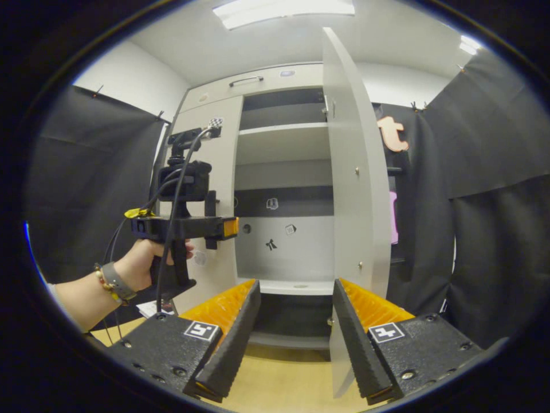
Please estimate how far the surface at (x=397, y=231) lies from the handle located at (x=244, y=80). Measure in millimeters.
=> The distance is about 1016 millimeters.
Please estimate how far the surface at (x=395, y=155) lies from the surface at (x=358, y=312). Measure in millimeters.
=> The distance is about 1034 millimeters.
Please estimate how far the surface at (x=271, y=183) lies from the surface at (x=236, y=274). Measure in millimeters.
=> The distance is about 430 millimeters.
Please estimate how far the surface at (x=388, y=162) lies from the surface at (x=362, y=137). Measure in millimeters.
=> The distance is about 910 millimeters.
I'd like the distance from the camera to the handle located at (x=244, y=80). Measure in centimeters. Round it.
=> It's about 46 centimeters away.
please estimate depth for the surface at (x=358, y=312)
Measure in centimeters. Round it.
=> Close to 9 centimeters.
